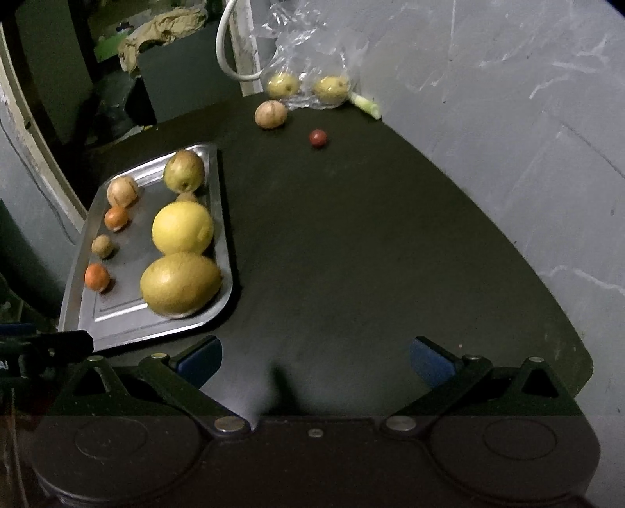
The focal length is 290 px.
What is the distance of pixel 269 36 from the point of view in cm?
42.2

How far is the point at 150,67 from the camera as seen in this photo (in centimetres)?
80.0

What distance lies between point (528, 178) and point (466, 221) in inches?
3.46

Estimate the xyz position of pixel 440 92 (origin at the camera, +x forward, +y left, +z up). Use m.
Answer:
(0.283, -0.150, 0.215)

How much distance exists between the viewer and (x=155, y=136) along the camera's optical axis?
466 mm

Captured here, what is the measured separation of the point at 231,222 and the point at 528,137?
317 mm

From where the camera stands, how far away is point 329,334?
0.22 metres

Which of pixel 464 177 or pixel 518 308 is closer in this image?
pixel 518 308

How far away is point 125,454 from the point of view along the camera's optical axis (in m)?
0.04

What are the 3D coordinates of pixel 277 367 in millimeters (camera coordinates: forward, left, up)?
(210, 29, -73)

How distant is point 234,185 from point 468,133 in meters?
0.29

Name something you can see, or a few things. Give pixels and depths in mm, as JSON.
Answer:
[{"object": "yellow citrus", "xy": [181, 228], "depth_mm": 238}, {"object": "grey wall", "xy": [507, 117], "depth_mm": 210}, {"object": "steel tray", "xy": [117, 332], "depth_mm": 229}, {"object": "large yellow-brown pear", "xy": [181, 282], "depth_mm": 202}, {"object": "brown round fruit", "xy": [270, 114], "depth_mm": 398}, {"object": "small red fruit", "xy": [318, 137], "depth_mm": 367}]

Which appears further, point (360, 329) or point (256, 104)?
point (256, 104)

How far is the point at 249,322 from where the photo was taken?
0.23 metres

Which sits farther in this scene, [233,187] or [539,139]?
[233,187]

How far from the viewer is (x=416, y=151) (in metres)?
0.37

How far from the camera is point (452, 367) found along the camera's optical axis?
0.09 meters

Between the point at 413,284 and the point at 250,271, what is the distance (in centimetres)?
14.7
